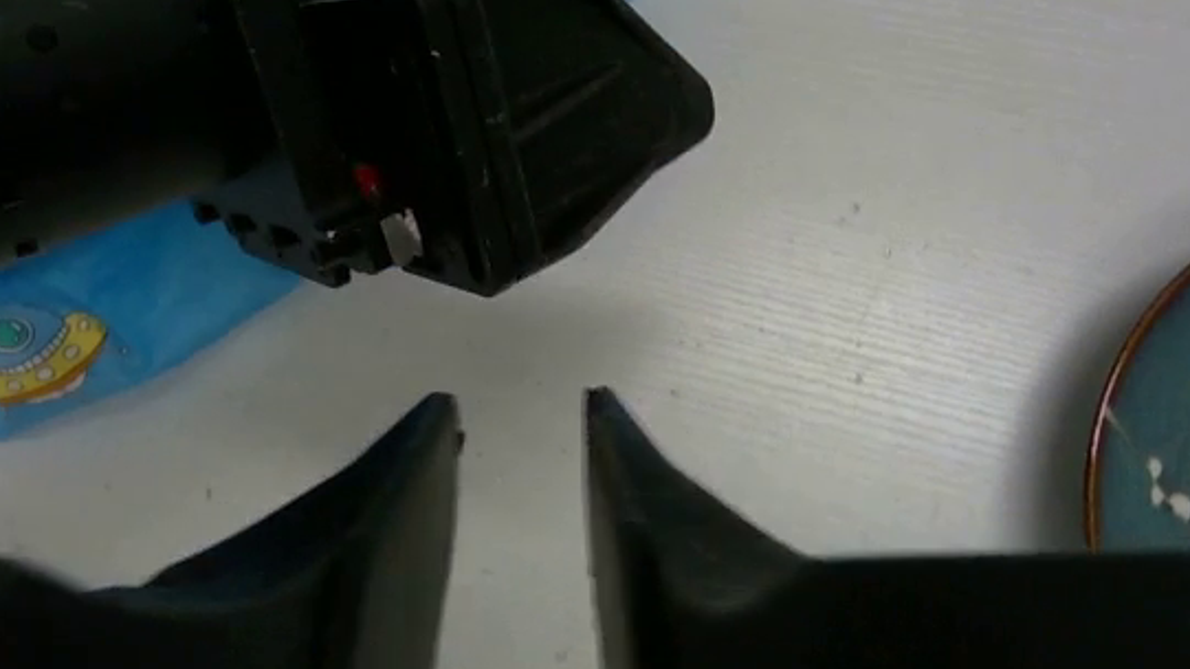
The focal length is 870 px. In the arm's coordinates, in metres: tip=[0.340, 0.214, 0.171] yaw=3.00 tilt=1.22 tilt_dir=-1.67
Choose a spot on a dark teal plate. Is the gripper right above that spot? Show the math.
Dark teal plate: at (1169, 456)
Spot straight below the gripper: (597, 505)
Offset right in the image ≈ 0.168 m
Offset up in the image ≈ 0.007 m
Image right, in the arm's axes = (cos(yaw), sin(yaw)) = (cos(3.00), sin(3.00)) = (-0.990, 0.141)
Image up, in the arm's axes = (-sin(yaw), cos(yaw)) = (-0.141, -0.990)
Move = offset right · image right + offset up · image up = 0.168 · (-0.990, 0.141) + 0.007 · (-0.141, -0.990) = (-0.167, 0.017) m
Goal = tip + move = (0.340, 0.214) + (-0.167, 0.017) = (0.173, 0.231) m
Length of the move = √((-0.167)² + 0.017²) = 0.168 m
Lined up (within 0.02 m)? 0.168 ≥ 0.02, so no
